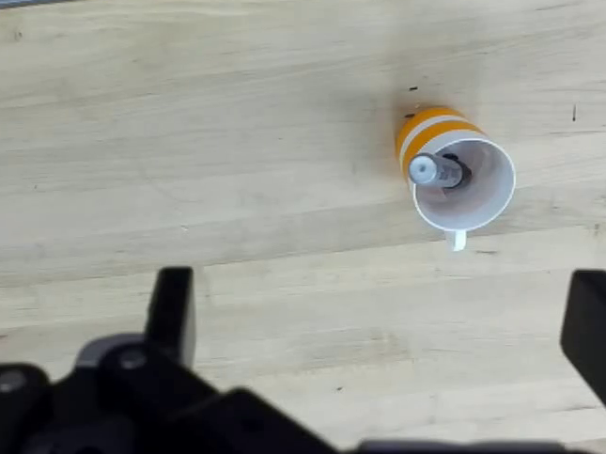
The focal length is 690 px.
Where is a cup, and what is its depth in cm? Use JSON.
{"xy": [478, 207], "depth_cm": 51.5}
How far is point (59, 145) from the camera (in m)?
0.556
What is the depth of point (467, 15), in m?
0.516
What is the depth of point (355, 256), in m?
0.608
